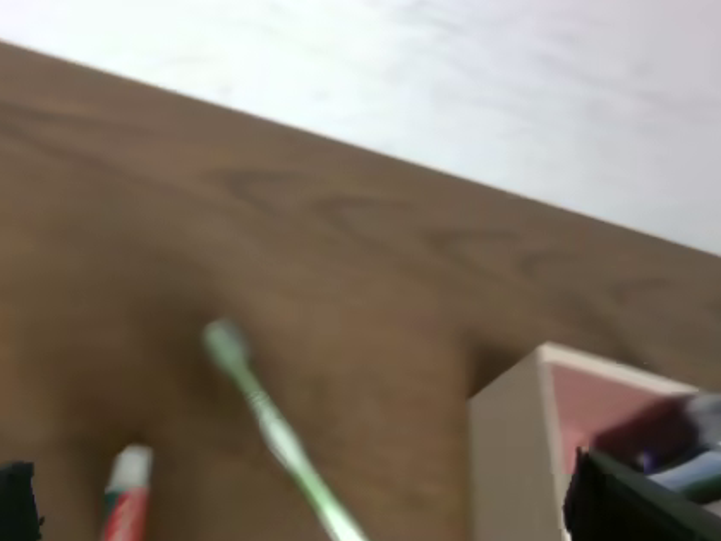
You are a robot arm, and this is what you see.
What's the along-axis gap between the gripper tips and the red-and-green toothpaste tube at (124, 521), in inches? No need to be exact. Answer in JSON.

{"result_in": 6}

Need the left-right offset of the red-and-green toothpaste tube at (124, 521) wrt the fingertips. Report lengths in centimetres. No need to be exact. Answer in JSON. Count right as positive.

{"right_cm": -9}

